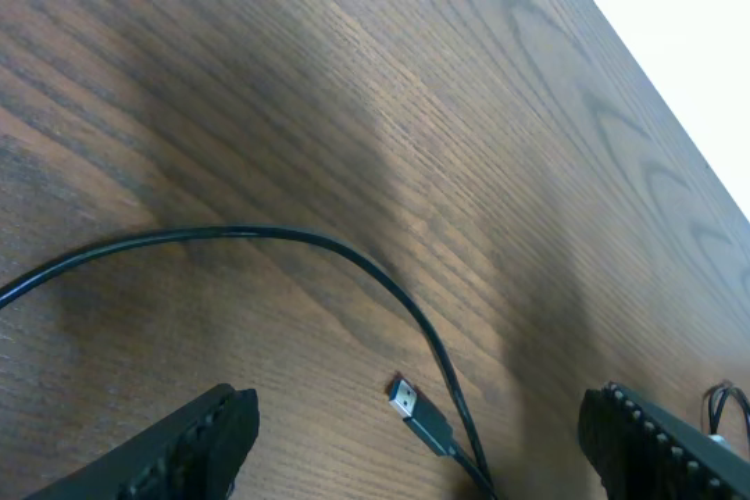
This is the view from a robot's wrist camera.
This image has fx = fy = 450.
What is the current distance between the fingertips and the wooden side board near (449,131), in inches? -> Looks like 7.4 in.
